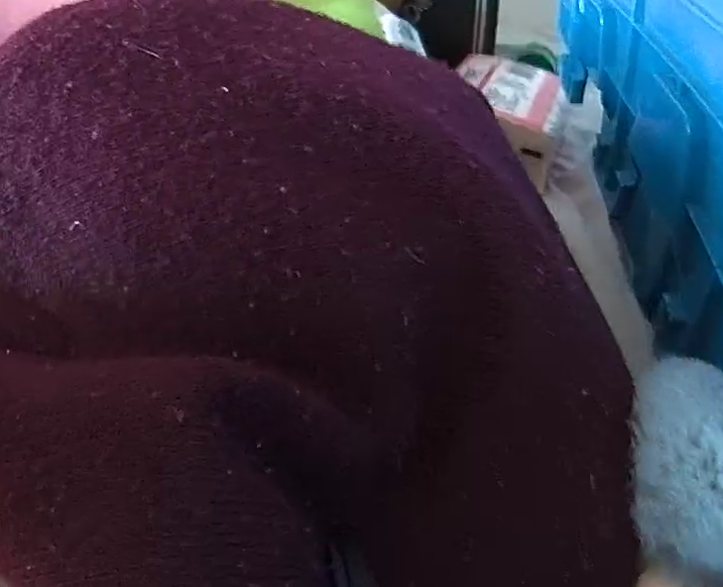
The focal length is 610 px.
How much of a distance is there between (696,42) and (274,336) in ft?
0.517

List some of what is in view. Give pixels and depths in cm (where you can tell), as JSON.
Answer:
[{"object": "white pompom", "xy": [710, 470]}, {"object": "maroon knitted hat", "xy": [232, 322], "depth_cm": 9.3}]

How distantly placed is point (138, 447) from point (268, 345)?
0.084 ft

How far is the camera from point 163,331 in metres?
0.092

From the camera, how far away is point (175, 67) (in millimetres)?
103

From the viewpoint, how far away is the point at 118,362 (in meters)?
0.090

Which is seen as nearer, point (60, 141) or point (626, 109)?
point (60, 141)

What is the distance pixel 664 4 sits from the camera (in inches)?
6.97

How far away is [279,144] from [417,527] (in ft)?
0.224

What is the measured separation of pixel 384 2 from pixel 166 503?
422mm

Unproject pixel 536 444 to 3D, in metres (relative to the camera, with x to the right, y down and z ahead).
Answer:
(0.032, 0.026, 0.105)

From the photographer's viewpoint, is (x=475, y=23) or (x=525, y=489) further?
(x=475, y=23)

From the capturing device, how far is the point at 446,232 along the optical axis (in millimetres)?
106

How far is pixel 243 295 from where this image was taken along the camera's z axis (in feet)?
0.308

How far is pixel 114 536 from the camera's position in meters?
0.077

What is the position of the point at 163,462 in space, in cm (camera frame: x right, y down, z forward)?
(-2.8, 2.4, 8.2)

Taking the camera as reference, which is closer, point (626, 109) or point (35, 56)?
point (35, 56)

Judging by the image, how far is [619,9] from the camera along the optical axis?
22.8 cm
